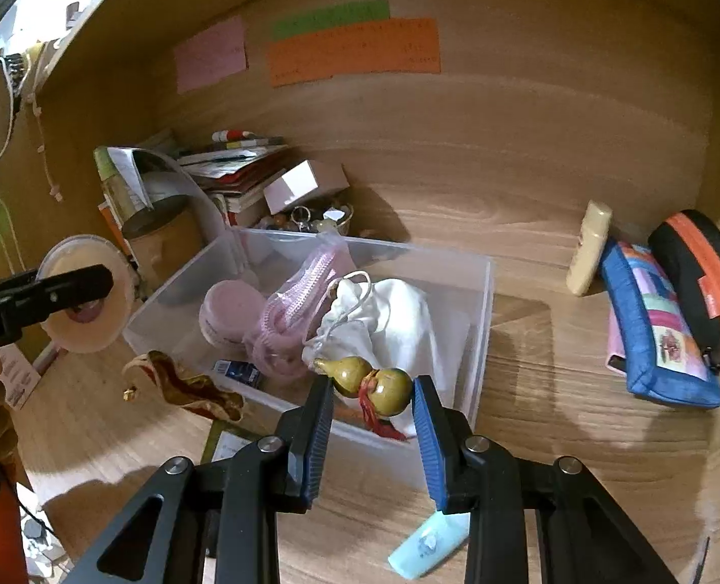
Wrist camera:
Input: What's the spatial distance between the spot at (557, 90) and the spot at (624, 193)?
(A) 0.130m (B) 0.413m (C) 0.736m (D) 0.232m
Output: A
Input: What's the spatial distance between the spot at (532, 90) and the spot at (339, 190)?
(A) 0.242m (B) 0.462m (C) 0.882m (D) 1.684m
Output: A
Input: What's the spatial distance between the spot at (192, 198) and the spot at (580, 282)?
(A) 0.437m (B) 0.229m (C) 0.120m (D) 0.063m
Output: A
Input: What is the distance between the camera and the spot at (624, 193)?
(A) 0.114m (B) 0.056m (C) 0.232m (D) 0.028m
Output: C
